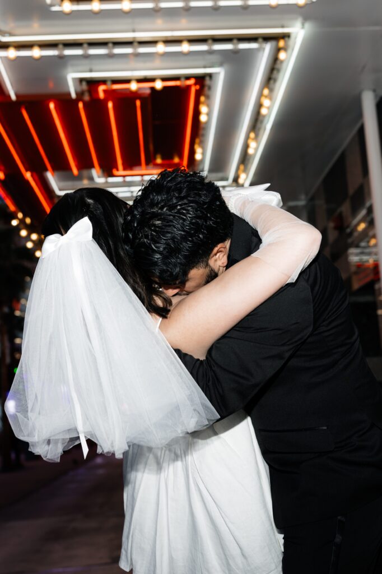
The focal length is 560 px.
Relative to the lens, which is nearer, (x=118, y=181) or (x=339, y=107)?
(x=339, y=107)

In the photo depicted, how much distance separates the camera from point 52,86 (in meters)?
5.70

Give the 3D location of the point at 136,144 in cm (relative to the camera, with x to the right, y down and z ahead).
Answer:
(-58, -152, 601)

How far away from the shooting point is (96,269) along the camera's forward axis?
162 cm

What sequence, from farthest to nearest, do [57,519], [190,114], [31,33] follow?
[57,519] > [190,114] > [31,33]

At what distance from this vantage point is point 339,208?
25.0ft

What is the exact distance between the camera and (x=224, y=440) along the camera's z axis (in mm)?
1791

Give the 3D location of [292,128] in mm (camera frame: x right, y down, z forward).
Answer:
(1238, -1945, 6895)

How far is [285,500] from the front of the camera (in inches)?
63.9

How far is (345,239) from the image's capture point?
7.40m

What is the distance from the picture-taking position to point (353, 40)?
5258 mm

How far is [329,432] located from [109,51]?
4274 millimetres

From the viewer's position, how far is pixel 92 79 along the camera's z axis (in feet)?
18.2

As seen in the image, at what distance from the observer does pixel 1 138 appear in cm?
562

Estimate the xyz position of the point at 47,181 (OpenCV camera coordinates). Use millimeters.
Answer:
(-1898, -1388, 7438)

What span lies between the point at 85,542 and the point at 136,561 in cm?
395

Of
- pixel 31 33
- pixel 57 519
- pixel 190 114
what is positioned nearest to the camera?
pixel 31 33

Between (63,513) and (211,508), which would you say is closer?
(211,508)

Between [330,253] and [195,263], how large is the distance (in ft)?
22.0

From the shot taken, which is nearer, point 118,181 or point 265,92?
point 265,92

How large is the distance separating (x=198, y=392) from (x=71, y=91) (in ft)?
16.2

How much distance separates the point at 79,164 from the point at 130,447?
15.5 feet

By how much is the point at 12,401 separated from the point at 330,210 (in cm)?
681
